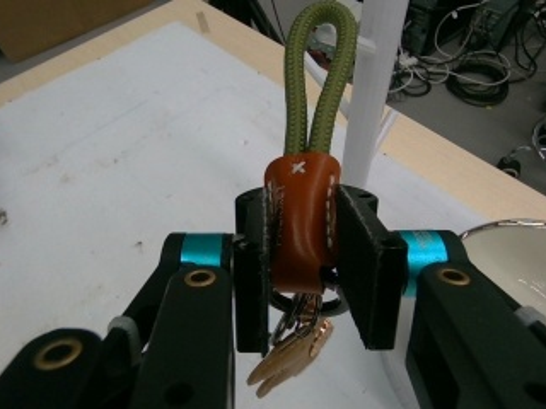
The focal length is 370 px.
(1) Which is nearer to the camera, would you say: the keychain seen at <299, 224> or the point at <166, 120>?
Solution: The keychain seen at <299, 224>.
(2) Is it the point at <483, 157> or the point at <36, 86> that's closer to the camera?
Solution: The point at <36, 86>.
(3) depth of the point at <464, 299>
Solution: 6.4cm.
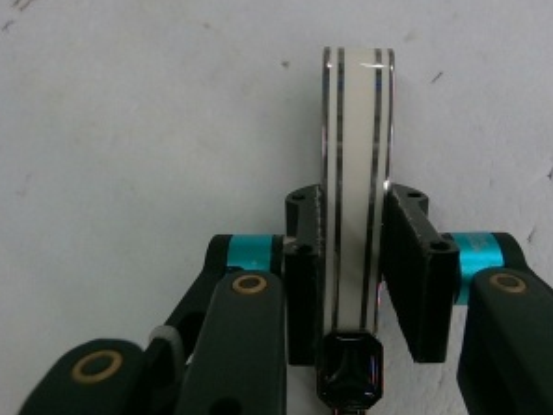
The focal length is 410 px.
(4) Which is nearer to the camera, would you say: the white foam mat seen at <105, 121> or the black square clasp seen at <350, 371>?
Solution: The black square clasp.
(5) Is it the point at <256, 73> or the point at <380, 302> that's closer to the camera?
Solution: The point at <380, 302>.
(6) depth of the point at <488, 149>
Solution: 11.0cm.
